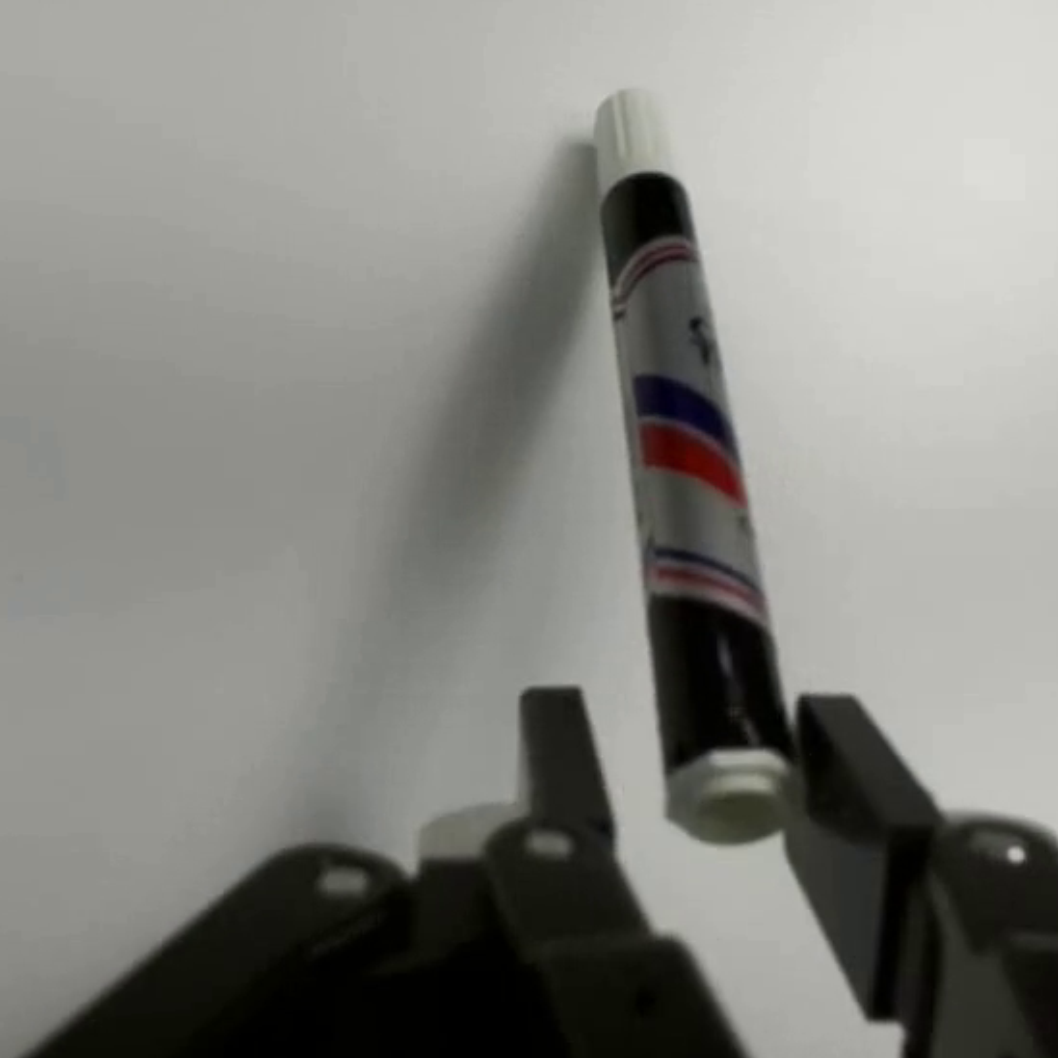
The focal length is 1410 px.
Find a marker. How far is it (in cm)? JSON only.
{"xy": [725, 773], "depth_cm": 15.5}
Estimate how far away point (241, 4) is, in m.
0.243
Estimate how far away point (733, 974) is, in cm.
23.7
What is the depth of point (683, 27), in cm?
26.0
